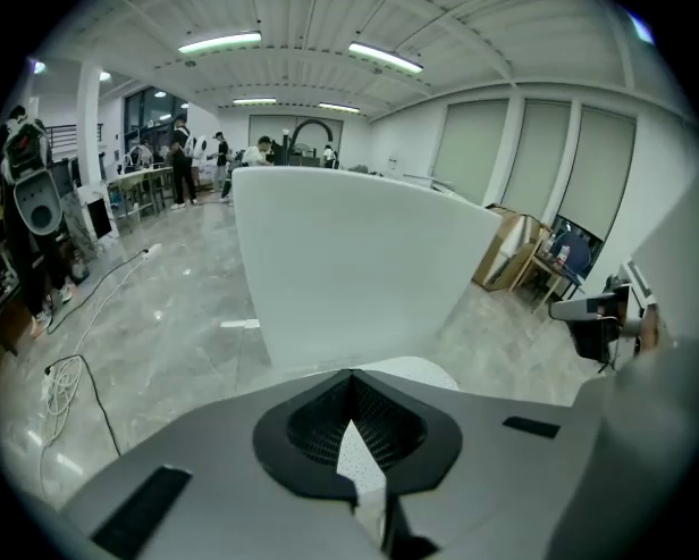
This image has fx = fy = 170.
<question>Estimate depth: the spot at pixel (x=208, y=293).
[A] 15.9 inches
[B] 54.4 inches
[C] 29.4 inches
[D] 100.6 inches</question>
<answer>C</answer>
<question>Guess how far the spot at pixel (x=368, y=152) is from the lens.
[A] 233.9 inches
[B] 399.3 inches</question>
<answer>A</answer>
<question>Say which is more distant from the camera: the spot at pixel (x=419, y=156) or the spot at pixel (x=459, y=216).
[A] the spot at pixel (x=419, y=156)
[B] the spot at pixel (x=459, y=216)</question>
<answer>A</answer>
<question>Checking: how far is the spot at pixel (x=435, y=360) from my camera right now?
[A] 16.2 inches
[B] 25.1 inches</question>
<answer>B</answer>
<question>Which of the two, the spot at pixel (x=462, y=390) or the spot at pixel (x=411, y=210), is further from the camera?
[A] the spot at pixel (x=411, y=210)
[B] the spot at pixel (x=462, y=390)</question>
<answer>B</answer>
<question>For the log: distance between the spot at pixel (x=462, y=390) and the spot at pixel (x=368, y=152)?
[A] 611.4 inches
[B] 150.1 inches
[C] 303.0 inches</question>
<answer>C</answer>
